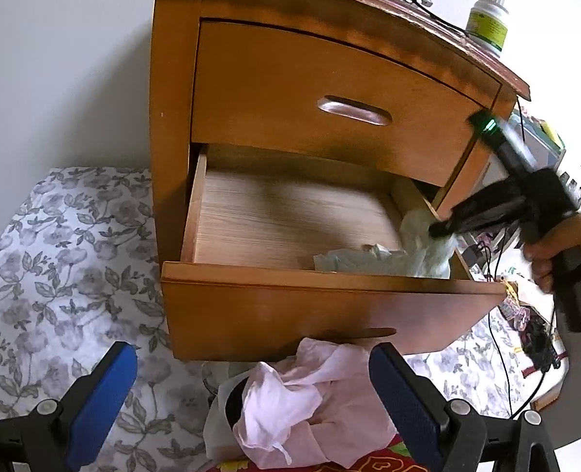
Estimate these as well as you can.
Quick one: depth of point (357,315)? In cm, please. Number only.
26.3
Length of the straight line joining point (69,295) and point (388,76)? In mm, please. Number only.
589
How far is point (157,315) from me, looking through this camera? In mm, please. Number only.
440
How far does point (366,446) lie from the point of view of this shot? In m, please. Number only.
0.227
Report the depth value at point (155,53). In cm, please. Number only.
24.0
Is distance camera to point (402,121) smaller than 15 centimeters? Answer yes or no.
no
